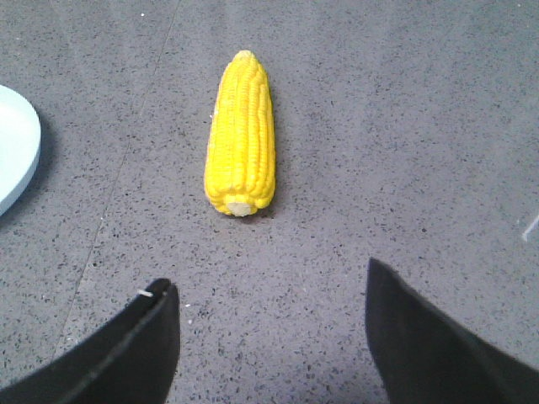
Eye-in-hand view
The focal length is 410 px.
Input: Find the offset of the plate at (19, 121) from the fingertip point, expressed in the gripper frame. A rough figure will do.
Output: 210 millimetres to the left, 4 millimetres up, 246 millimetres forward
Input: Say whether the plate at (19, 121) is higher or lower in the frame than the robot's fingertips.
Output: Higher
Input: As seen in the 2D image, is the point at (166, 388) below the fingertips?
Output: Yes
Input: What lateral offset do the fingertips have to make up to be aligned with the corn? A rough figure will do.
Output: 22 millimetres to the left
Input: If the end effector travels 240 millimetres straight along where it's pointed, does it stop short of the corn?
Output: No
